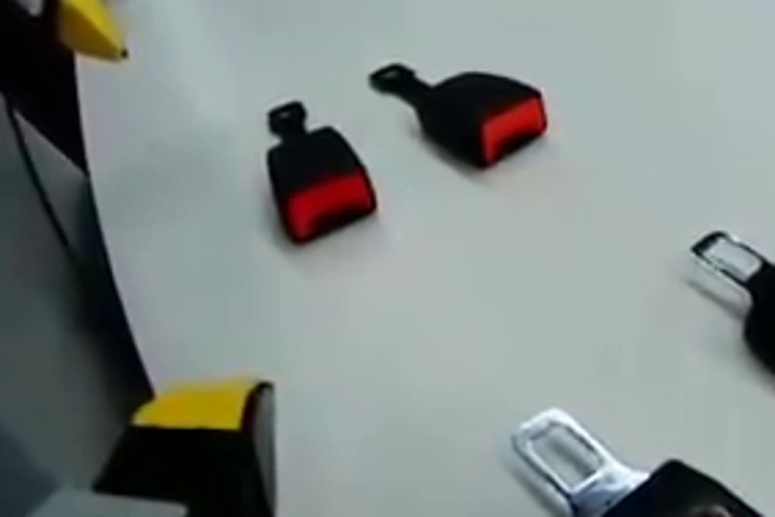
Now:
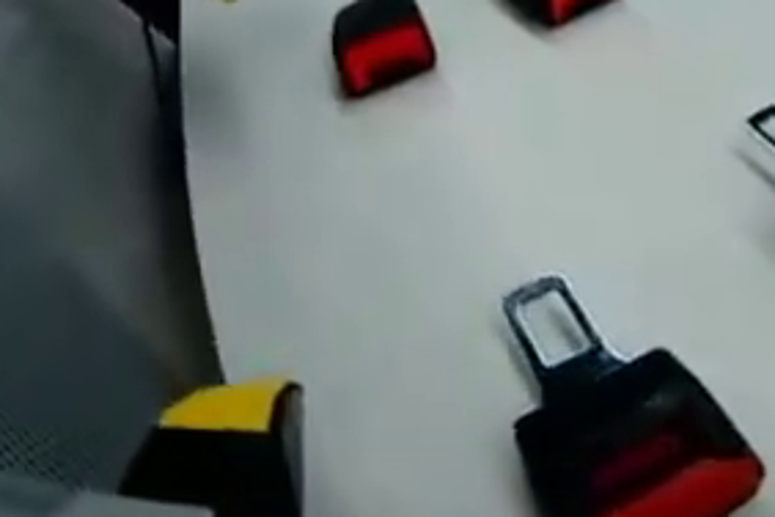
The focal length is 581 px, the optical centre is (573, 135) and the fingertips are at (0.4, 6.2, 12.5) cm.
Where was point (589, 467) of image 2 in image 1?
out of view
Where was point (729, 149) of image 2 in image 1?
[676, 277]
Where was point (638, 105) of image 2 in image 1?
[582, 242]
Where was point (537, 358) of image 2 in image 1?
[559, 487]
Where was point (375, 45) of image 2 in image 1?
[318, 191]
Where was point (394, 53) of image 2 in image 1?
[338, 200]
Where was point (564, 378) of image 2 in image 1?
[590, 499]
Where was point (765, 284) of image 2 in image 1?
[731, 390]
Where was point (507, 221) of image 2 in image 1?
[488, 362]
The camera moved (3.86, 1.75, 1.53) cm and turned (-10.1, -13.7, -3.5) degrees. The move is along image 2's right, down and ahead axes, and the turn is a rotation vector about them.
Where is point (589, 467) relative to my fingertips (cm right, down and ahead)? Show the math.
Same point in image 1: out of view, so can't triangulate
Estimated depth ≈ 11.4 cm
Right of the camera ≈ 0.4 cm
Down from the camera ≈ 7.4 cm
Offset = (right, down, depth) − fingertips = (0.4, 7.4, 11.4) − (0.4, 6.2, 12.5) = (0.0, 1.2, -1.1) cm
Would closing now pinch that exact spot? maybe
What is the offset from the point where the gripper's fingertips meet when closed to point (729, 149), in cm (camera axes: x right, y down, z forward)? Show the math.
Same point in image 1: (676, 277)
Lens distortion: small
With the camera's turn undone = (676, 277) rotated by (10.1, 13.7, 3.5) degrees = (817, 188)
Shift in x = 817 − 729 = 88 px
Pixels from centre = 817 − 573 = 244 px
Depth = (focal length × move right − pixels from centre × move ahead) ÷ shift = (581 × 3.86 − 244 × 1.53) ÷ 88 = (2242.66 − 373.32) ÷ 88 = 1869.34 ÷ 88 = 21.2 cm
Right of the camera ≈ 5.9 cm
Down from the camera ≈ 0.5 cm
Offset = (right, down, depth) − fingertips = (5.9, 0.5, 21.2) − (0.4, 6.2, 12.5) = (5.5, -5.7, 8.7) cm
Would closing now pinch that exact spot? no
